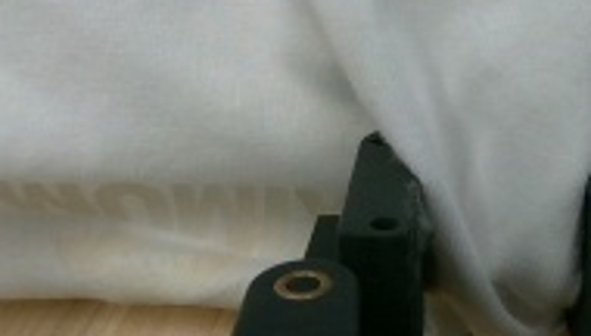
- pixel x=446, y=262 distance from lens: 0.083 meters
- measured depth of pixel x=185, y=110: 0.099 meters
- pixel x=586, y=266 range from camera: 0.079 meters
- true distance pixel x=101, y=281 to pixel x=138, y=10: 0.040 meters
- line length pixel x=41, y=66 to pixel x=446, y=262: 0.063 meters
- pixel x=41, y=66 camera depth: 0.104 meters
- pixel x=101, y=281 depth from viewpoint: 0.109 meters
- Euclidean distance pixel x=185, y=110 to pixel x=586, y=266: 0.058 meters
